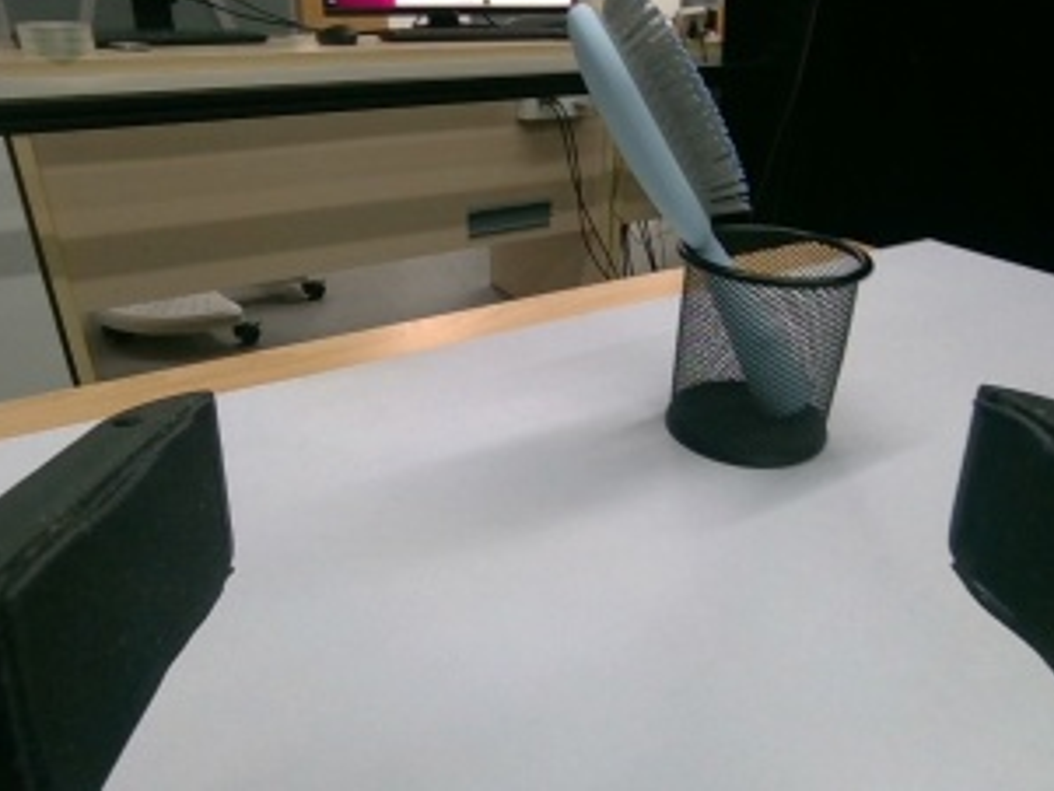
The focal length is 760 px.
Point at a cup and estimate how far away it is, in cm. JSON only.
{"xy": [768, 306], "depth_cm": 33.6}
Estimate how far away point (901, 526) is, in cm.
32.9
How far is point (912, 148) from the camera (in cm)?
154.4
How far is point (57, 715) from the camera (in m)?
0.060
